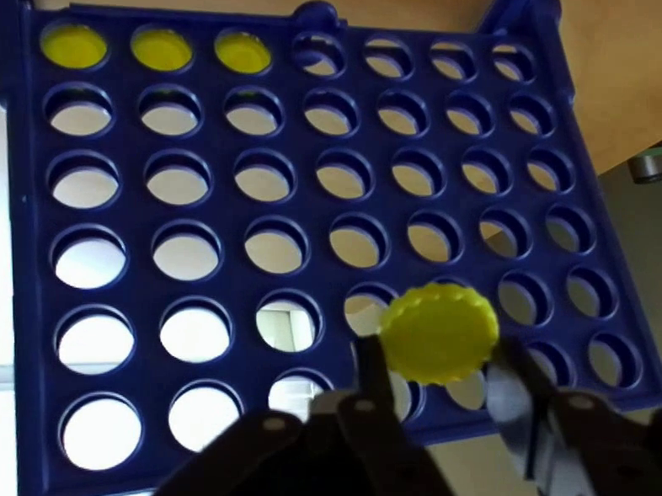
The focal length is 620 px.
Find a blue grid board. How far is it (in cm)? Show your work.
Pixel: (226, 216)
Edge pixels: (12, 250), (603, 206)
Span in the image = √((603 - 12)² + (250 - 206)²) = 593 px
Real span ≈ 25.7 cm
Depth = focal length · real span / span in the image = 620 · 25.7 / 593 = 26.9 cm
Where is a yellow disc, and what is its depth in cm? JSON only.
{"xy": [439, 322], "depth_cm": 16.2}
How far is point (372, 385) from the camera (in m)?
0.135
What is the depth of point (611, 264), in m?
0.285
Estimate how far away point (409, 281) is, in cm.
25.8
